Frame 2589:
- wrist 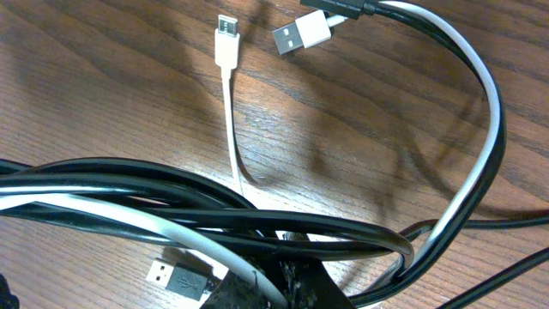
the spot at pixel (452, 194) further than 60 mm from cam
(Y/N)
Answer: Y.
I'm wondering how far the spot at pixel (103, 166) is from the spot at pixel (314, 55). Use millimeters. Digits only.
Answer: 104
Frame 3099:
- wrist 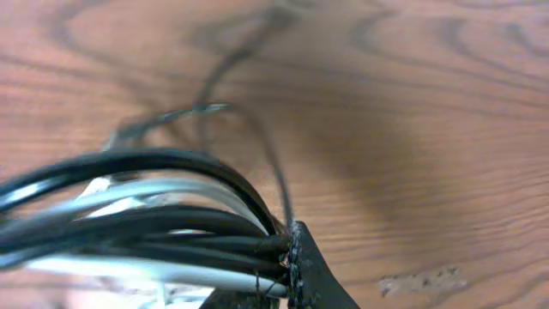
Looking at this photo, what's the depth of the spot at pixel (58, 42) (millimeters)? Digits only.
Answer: 205
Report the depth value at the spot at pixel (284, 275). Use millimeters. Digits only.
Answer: 67
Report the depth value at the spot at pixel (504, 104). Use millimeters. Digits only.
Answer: 268
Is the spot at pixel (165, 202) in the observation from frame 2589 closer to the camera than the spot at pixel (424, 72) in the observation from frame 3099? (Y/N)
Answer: Y.
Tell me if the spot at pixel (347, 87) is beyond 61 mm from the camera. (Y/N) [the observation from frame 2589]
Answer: Y.
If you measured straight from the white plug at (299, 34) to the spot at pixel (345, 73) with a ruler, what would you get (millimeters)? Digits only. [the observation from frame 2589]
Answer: 29
